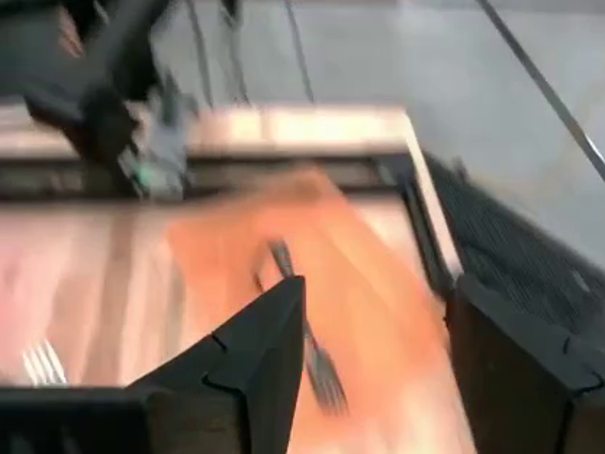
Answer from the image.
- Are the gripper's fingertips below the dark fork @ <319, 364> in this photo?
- No.
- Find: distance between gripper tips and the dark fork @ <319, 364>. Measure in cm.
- My estimate: 38 centimeters.
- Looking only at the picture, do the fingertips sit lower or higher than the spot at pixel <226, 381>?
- The fingertips are higher in the picture.
